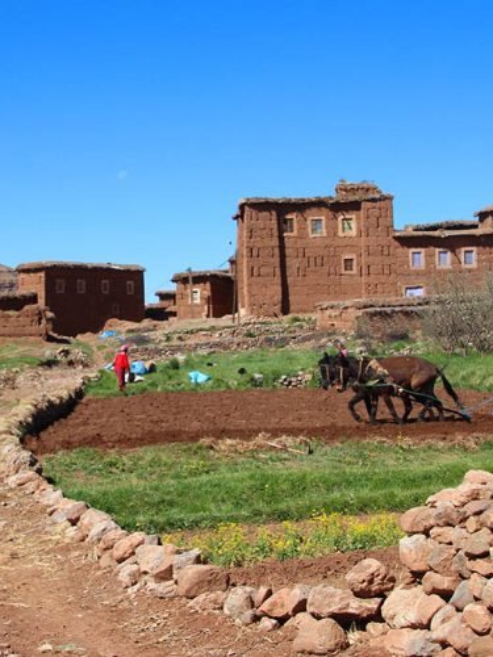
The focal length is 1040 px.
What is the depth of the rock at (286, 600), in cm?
808.6
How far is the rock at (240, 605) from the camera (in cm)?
838.7
